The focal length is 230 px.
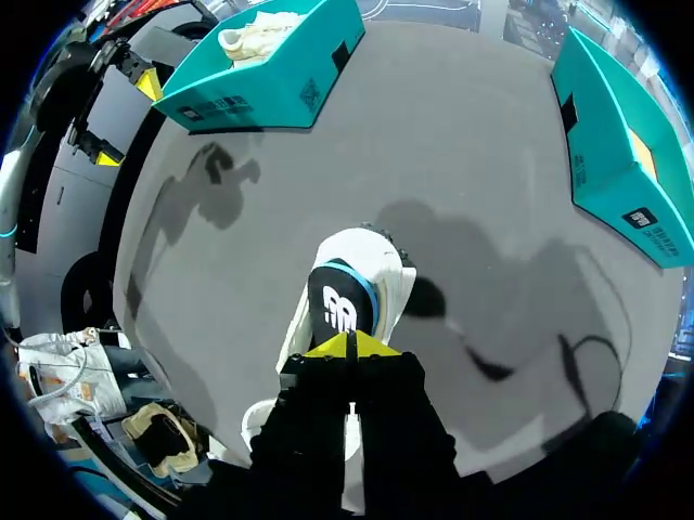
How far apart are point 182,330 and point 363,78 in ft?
1.808

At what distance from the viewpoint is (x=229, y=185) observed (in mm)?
336

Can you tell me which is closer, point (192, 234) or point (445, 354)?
point (445, 354)

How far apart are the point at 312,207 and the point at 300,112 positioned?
141 mm

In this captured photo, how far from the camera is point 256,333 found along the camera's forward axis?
0.286 m

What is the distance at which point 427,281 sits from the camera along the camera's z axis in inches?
9.58

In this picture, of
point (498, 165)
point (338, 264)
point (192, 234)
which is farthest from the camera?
point (192, 234)

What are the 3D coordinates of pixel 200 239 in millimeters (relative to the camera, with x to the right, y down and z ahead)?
(-264, -17, 338)

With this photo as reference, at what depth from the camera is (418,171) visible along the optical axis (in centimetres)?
26.2

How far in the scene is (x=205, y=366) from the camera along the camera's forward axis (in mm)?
304

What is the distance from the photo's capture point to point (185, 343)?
32.1cm

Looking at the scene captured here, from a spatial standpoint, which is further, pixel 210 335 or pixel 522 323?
pixel 210 335

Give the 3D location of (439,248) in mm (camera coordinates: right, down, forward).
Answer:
(98, -1, 245)

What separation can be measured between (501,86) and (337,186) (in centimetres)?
32.4

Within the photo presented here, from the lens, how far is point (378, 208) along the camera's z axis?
0.268 m

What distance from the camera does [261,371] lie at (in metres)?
0.277

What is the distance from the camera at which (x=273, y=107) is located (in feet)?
0.883

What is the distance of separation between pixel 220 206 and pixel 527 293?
18.11 inches

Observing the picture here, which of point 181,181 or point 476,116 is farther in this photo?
point 181,181

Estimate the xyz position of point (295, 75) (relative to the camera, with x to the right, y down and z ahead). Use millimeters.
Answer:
(-72, -222, 225)

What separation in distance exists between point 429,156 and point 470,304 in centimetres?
18.5

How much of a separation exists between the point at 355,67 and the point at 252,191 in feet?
0.913

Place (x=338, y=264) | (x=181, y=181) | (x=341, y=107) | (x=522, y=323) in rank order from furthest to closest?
(x=181, y=181), (x=341, y=107), (x=522, y=323), (x=338, y=264)
